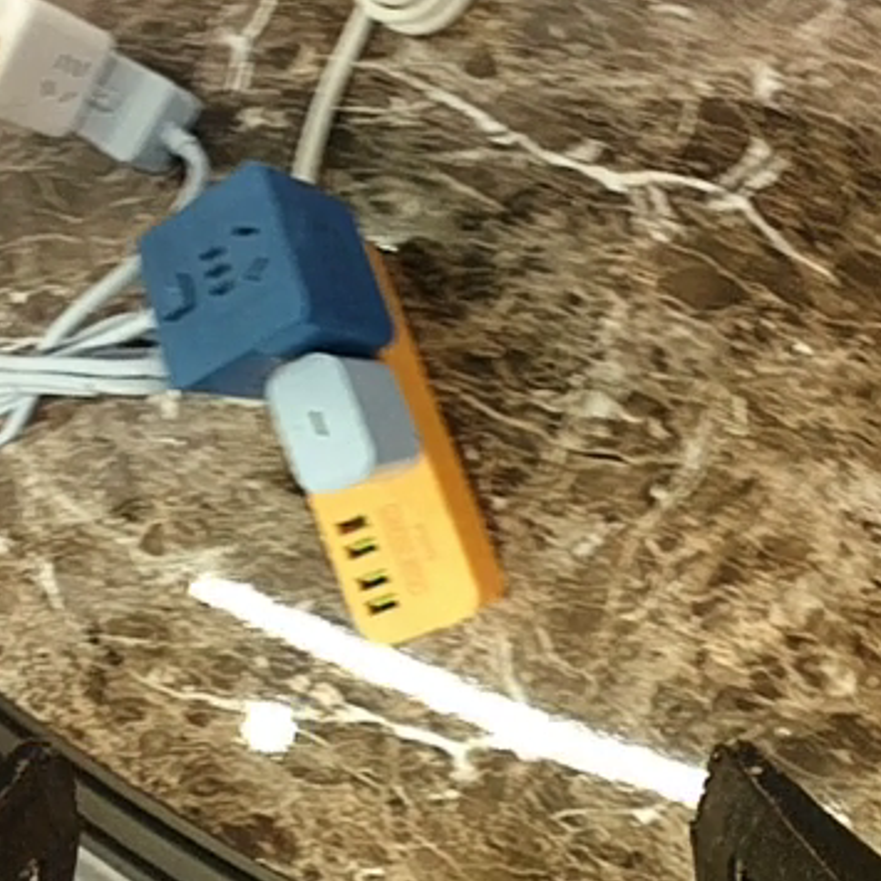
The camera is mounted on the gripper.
**Question:** If a scanner read this picture from top to bottom, which of the blue cube near 256,271 or the orange power strip near 405,539 would get scanned last?
A. the blue cube
B. the orange power strip
**Answer:** B

**Question:** If I want to set a napkin beside the blue cube near 256,271 on the side facing the orange power strip near 405,539, which side of the blue cube near 256,271 is that in the image, right or left?
A. left
B. right
**Answer:** B

**Question:** In the camera image, the orange power strip near 405,539 is absent from which side of the blue cube near 256,271: right or left?
A. right
B. left
**Answer:** B

